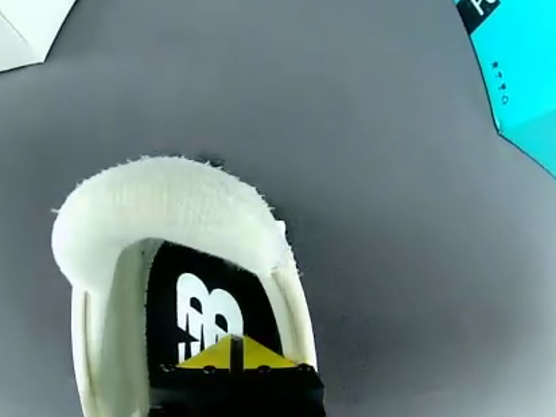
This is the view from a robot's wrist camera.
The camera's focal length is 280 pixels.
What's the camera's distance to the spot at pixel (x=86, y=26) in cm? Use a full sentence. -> In camera coordinates, the spot at pixel (x=86, y=26) has a depth of 15.0 centimeters.
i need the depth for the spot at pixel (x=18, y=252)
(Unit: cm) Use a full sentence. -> From where the picture was taken, the spot at pixel (x=18, y=252) is about 12.5 centimeters away.
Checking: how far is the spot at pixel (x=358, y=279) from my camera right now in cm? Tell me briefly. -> The spot at pixel (x=358, y=279) sits 16.6 centimeters from the camera.
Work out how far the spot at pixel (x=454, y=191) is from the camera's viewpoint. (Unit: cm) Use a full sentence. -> The camera sees the spot at pixel (x=454, y=191) at a depth of 19.1 centimeters.
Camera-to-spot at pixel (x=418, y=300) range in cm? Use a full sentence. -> The z-distance from the camera to the spot at pixel (x=418, y=300) is 17.4 centimeters.
